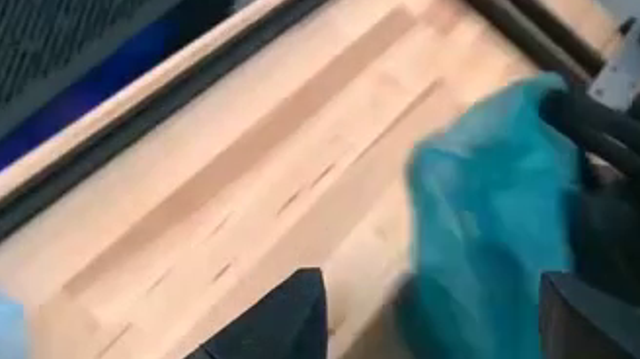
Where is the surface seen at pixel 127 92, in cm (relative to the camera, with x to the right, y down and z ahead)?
(-16.3, -7.4, 56.2)

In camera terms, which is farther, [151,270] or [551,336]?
[151,270]

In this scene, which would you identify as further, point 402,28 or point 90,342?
point 402,28

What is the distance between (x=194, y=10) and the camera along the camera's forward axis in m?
0.93

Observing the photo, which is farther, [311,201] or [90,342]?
[311,201]

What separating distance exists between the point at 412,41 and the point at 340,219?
0.801ft

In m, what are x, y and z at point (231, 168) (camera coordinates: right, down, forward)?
(-0.076, -0.009, 0.564)

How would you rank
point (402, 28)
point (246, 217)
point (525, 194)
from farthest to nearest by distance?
point (402, 28) > point (246, 217) > point (525, 194)

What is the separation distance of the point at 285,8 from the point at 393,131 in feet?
0.55

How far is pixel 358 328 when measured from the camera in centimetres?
53.2

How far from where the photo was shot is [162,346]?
18.90 inches

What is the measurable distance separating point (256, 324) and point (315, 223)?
19.00 inches

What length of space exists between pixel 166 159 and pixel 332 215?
0.15m

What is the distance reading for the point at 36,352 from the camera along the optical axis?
45.5cm

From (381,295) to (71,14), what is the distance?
54.1 centimetres

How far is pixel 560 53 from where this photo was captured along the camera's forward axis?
29.59 inches

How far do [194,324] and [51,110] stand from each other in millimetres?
400

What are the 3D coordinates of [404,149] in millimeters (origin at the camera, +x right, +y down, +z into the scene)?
(86, -30, 631)

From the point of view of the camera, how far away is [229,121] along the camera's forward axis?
584 millimetres

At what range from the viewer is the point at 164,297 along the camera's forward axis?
1.631 feet

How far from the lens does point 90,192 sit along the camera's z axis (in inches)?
20.35

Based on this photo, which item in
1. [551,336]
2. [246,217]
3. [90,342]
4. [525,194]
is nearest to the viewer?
[551,336]

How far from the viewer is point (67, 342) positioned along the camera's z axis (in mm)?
463
